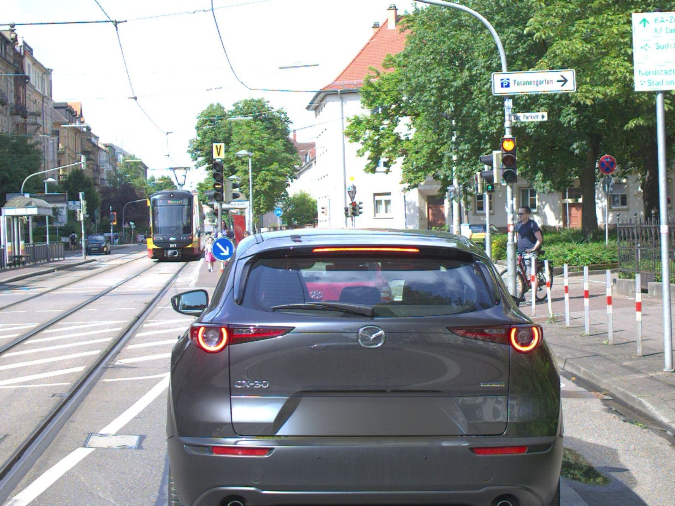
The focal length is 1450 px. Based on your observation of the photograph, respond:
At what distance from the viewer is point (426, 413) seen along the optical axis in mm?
6186

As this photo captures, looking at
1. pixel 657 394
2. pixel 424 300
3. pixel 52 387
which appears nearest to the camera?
pixel 424 300

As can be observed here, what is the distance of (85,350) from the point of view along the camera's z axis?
18.3 m

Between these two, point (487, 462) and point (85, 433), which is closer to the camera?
point (487, 462)

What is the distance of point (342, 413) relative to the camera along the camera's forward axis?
6172mm

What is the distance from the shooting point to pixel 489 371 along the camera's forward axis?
19.9 feet

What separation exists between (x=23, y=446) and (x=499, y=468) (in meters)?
5.01

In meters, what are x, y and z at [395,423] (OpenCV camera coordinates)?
(0.25, 0.72, 6.15)

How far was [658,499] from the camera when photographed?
8.41 metres

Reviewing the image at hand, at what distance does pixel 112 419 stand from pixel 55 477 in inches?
114

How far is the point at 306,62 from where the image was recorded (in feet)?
199

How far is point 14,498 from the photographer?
8190mm

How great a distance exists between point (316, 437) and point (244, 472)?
0.36m

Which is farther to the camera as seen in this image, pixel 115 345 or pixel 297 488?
pixel 115 345

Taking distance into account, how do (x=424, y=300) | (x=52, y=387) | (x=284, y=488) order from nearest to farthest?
(x=284, y=488), (x=424, y=300), (x=52, y=387)

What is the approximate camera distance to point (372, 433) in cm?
614

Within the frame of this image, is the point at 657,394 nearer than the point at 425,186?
Yes

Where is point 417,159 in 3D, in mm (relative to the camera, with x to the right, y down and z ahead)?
(4140, -4834, 74845)

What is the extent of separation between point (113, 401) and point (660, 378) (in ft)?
17.3

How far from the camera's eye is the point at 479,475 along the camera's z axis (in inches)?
235

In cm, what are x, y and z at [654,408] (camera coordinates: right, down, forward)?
(269, 131, 1227)

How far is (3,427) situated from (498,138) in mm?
36109

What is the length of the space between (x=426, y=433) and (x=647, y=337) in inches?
509
